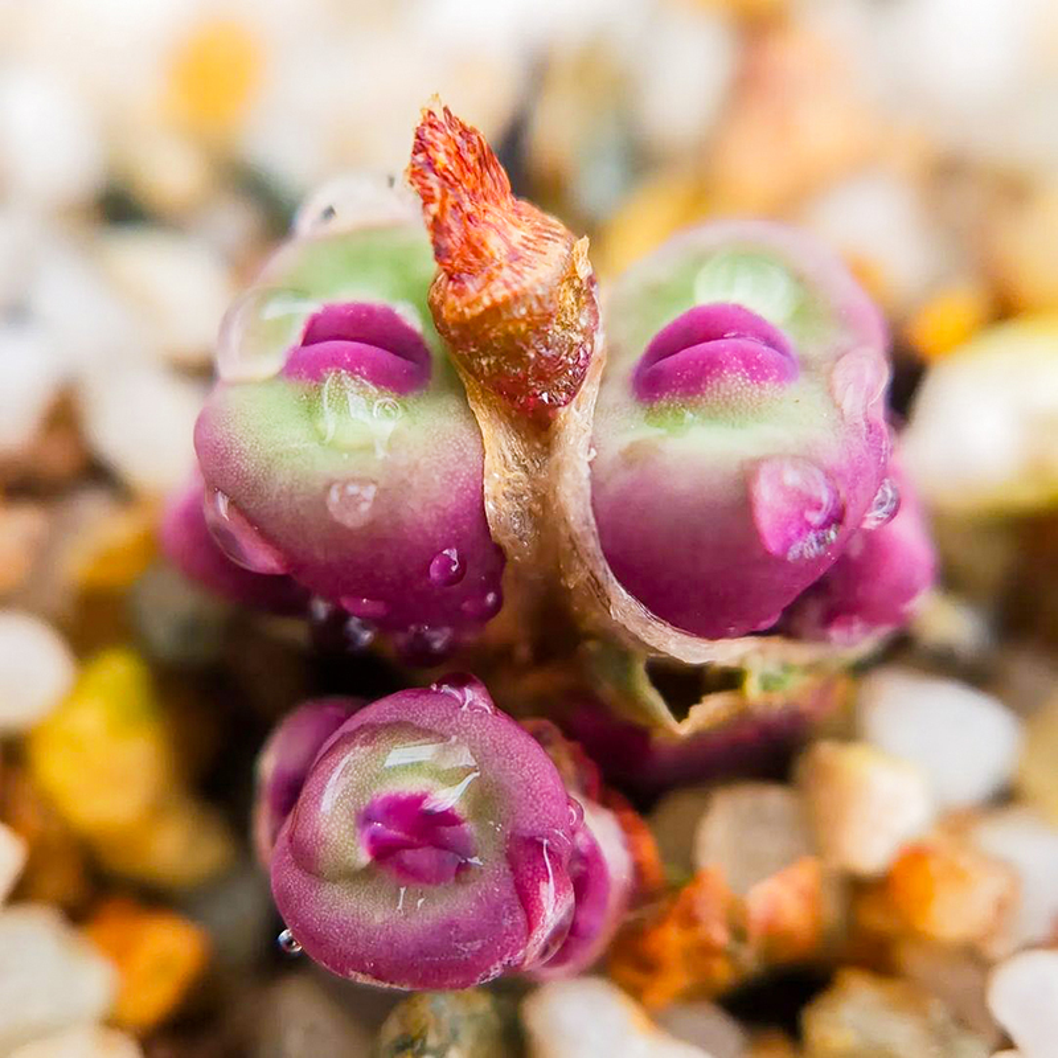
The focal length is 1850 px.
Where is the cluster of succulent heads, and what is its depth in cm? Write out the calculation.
Position in the image: (528, 505)
Edge pixels: (323, 962), (680, 234)
Size in the image = √((680 - 323)² + (962 - 234)²) = 811 px
True size ≈ 1.9 cm
Depth = focal length × true size / size in the image = 1850 × 1.9 / 811 = 4.3 cm
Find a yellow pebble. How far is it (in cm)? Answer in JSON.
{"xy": [105, 747], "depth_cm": 5.3}
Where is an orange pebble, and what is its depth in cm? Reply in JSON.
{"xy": [148, 959], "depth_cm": 5.2}
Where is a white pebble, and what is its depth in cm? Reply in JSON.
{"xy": [942, 732], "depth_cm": 5.4}
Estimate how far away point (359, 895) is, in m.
0.041
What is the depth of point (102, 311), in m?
0.065
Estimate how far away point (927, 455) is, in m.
0.058
